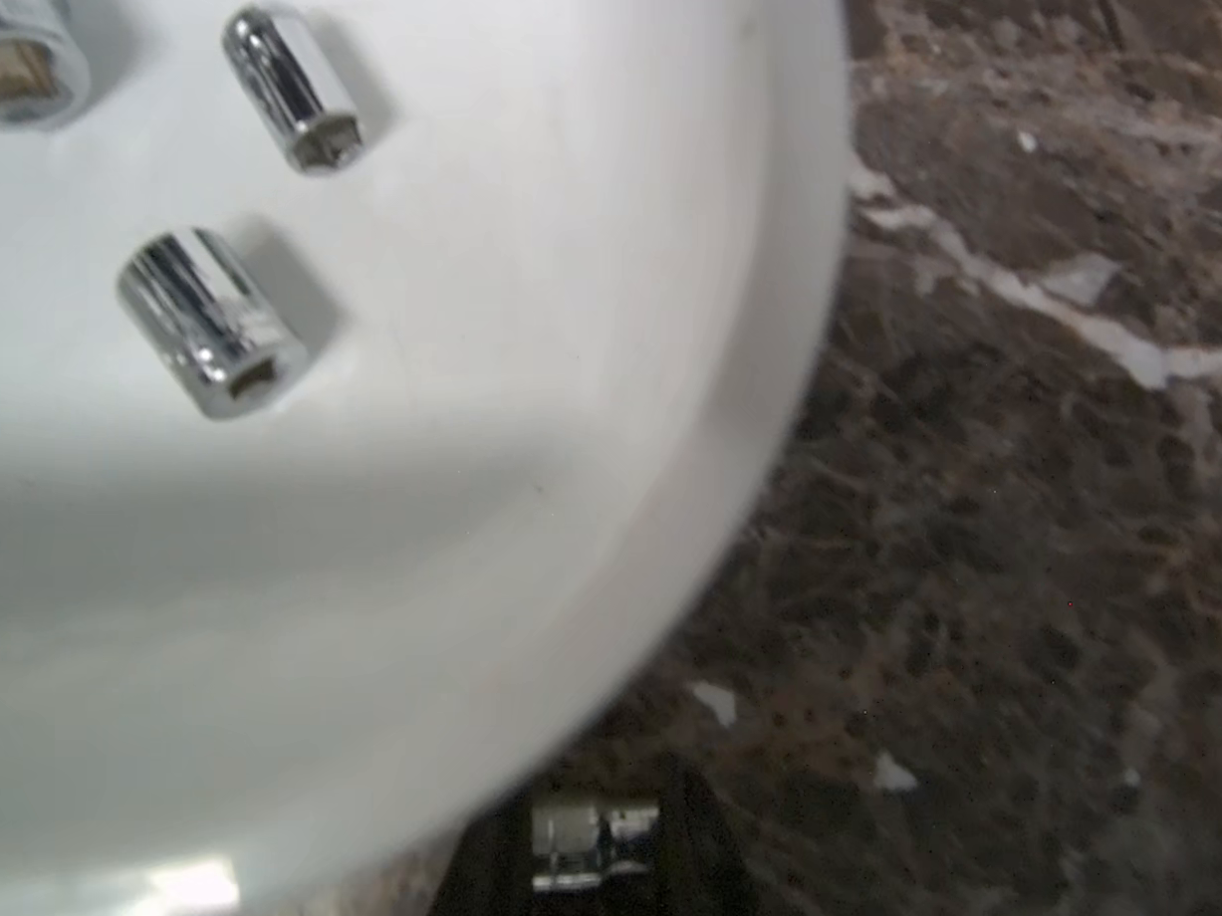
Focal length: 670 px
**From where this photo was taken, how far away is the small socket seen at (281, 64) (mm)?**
Roughly 104 millimeters.

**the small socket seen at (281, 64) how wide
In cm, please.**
I'd estimate 1.3 centimeters.

